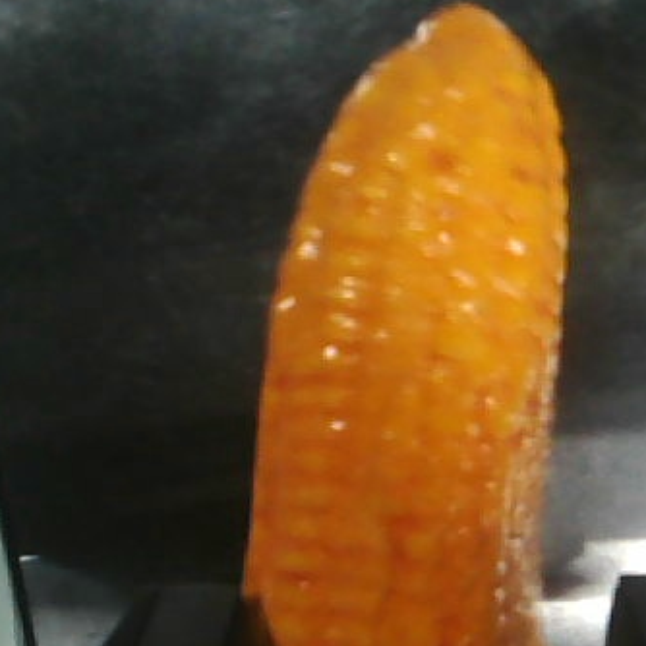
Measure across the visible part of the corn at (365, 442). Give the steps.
Real size ≈ 3.7 cm
Edges: (258, 436), (545, 453)
Size in the image = √((545 - 258)² + (453 - 436)²) = 288 px
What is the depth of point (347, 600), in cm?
10.6
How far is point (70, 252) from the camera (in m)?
0.157
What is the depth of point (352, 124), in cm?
11.0
